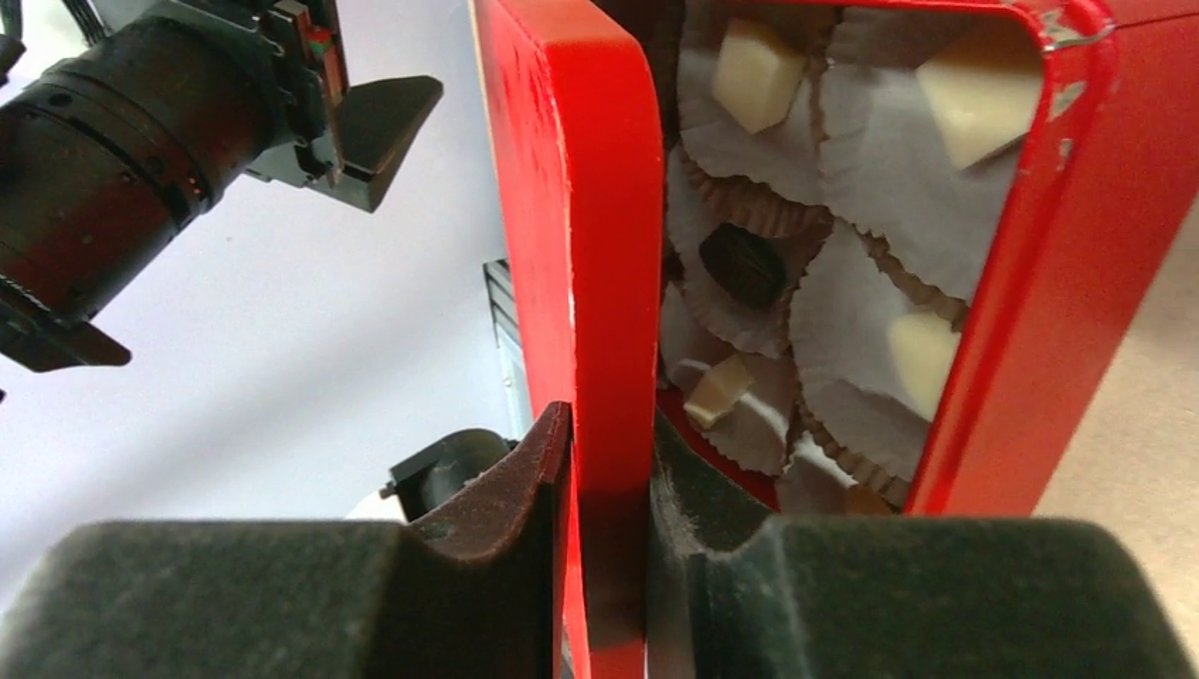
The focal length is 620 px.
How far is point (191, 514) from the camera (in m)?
0.583
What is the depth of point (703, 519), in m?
0.077
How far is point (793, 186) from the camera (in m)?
0.202
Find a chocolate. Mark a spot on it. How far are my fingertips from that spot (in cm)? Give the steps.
Where the fingertips would meet: at (604, 412), depth ≈ 15.0 cm
Chocolate: at (743, 262), depth ≈ 23.9 cm
Ahead = object depth - fingertip depth = 23.9 - 15.0 = 8.9 cm
Right of the fingertips ≈ 5.3 cm
Down from the fingertips ≈ -4.9 cm
Total distance = √(ahead² + right² + down²) = √(8.9² + 5.3² + (-4.9)²) = 11.5 cm
